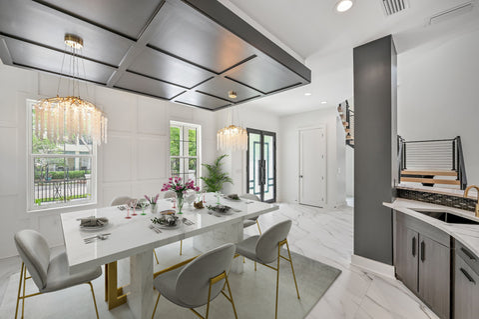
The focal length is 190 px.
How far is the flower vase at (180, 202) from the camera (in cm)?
221.1
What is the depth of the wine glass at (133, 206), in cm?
214.6
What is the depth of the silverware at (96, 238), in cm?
150.1
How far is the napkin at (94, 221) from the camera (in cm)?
174.2
